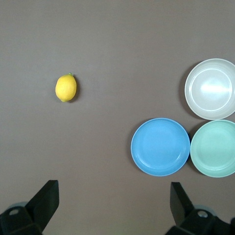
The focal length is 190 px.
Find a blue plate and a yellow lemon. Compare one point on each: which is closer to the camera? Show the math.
Blue plate: at (160, 146), depth ≈ 64.8 cm
Yellow lemon: at (66, 88), depth ≈ 57.3 cm
Compare the depths: 57.3 < 64.8
Closer to the camera: yellow lemon
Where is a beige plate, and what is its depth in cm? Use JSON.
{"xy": [215, 88], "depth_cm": 62.8}
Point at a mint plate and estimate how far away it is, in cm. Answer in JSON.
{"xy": [219, 148], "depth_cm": 64.8}
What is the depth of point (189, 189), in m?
0.67
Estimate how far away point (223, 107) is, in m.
0.63
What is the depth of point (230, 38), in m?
0.62
